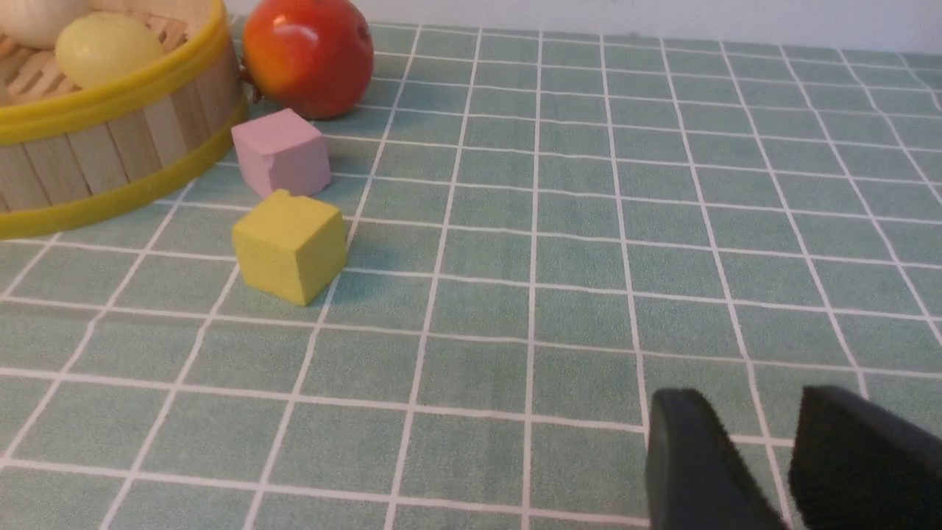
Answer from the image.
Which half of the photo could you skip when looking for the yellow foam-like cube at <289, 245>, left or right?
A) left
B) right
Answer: B
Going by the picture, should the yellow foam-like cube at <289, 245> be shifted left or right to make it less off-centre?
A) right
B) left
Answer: A
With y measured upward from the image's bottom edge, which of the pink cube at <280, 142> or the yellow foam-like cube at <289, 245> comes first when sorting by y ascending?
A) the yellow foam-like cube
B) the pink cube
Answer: A
